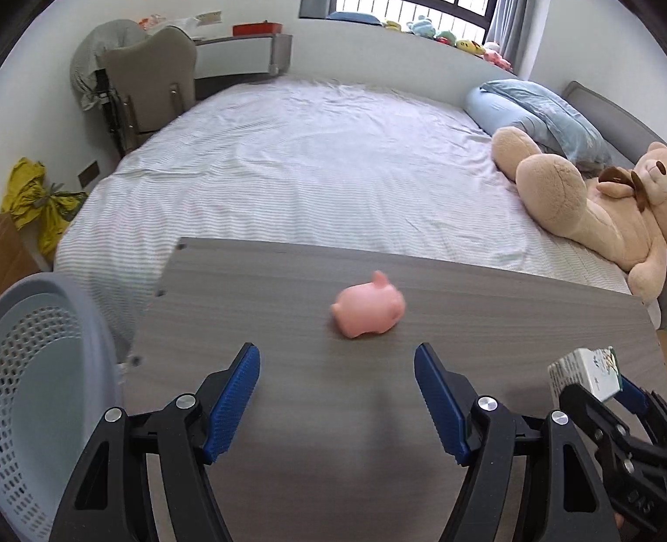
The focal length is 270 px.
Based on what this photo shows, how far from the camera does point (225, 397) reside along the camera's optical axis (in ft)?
0.250

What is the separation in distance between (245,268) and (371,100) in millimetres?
1073

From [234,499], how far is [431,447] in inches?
4.63

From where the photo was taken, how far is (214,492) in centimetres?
9.7

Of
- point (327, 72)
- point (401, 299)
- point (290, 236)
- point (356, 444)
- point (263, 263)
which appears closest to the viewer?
point (356, 444)

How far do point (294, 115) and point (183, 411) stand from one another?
0.819 meters

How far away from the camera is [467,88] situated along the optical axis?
1213 mm

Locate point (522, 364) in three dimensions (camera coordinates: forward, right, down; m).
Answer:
(0.168, 0.153, 0.073)

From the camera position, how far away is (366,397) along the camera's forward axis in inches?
5.77

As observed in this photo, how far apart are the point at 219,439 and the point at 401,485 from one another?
0.111m

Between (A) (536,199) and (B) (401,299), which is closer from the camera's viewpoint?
(B) (401,299)

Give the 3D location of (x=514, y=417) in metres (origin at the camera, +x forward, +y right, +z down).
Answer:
(0.060, 0.056, 0.044)

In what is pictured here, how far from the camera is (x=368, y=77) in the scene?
1265 mm

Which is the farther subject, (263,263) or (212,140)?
(212,140)

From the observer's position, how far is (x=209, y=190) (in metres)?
0.410

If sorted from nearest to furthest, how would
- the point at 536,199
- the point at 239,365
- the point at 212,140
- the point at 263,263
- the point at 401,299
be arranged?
1. the point at 239,365
2. the point at 401,299
3. the point at 263,263
4. the point at 536,199
5. the point at 212,140

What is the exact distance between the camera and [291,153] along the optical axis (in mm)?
526

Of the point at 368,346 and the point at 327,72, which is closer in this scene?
the point at 368,346

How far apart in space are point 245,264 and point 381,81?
1581mm

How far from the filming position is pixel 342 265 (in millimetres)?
211

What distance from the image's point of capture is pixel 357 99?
0.942 metres

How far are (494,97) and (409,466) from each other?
148.7 cm

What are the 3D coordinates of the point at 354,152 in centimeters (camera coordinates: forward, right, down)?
(55.8, 4.6, -26.5)
